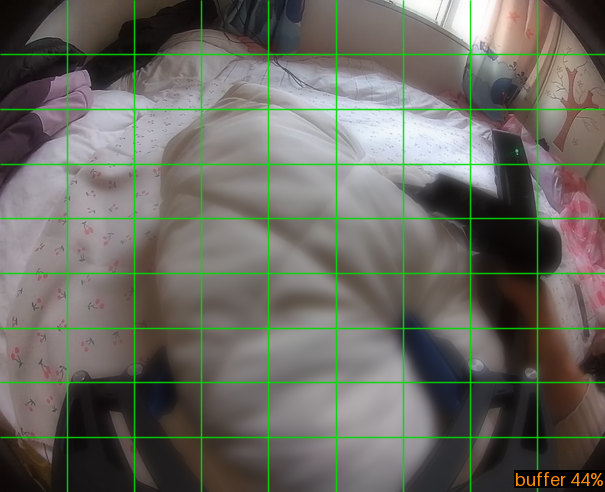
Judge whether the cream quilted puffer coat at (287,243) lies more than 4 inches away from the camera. No
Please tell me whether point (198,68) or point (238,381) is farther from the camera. Point (198,68)
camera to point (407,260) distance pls 4.1 inches
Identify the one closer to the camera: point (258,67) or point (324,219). Point (324,219)
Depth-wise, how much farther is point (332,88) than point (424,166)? 7.2 inches
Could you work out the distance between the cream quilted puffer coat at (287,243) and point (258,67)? 30.2 inches
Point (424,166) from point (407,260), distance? 15.2 inches
